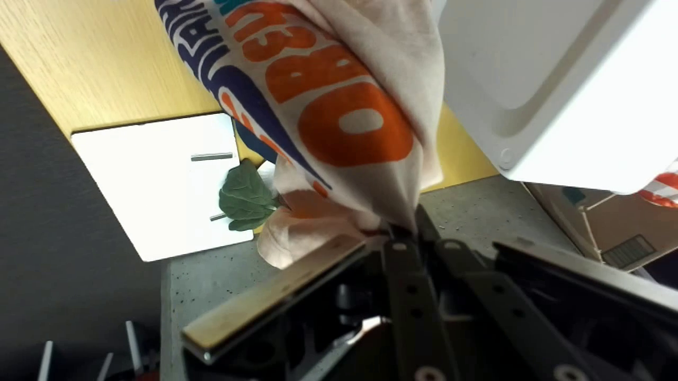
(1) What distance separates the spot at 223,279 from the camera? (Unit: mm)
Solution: 686
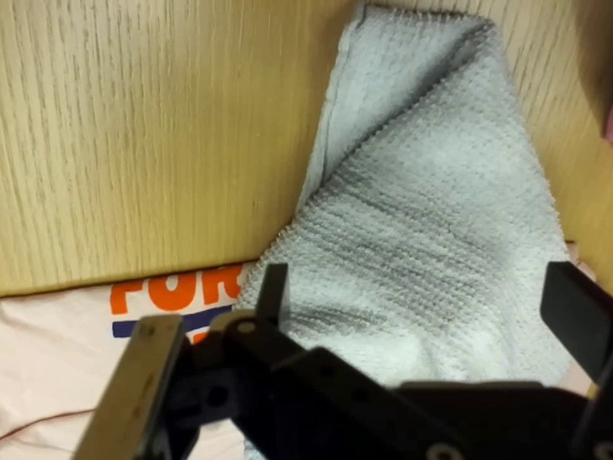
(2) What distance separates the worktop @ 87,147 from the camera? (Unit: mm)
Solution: 250
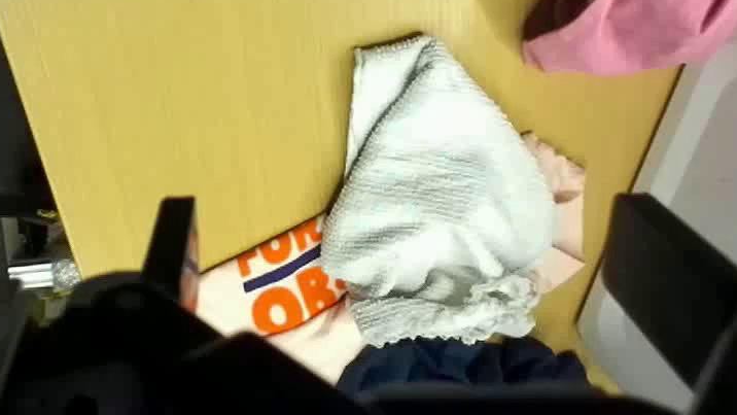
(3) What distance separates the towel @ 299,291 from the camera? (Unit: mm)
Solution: 670
